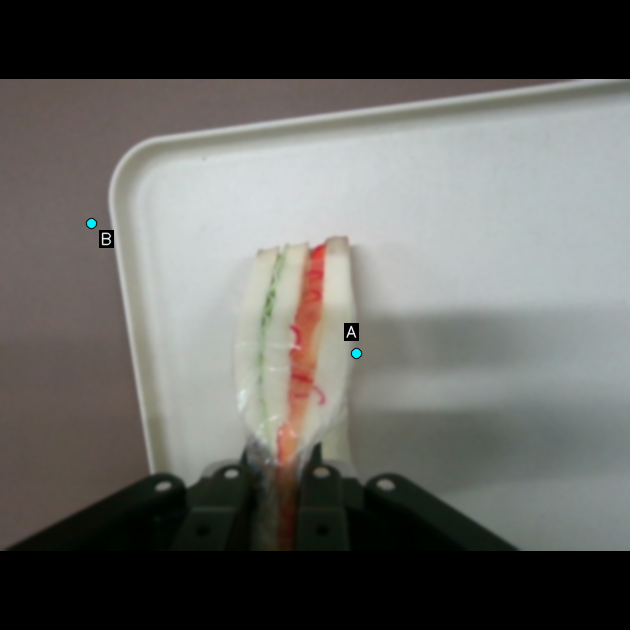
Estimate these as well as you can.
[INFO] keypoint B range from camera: 0.23 meters
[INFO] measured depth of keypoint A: 0.22 meters
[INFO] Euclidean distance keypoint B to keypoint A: 0.18 meters
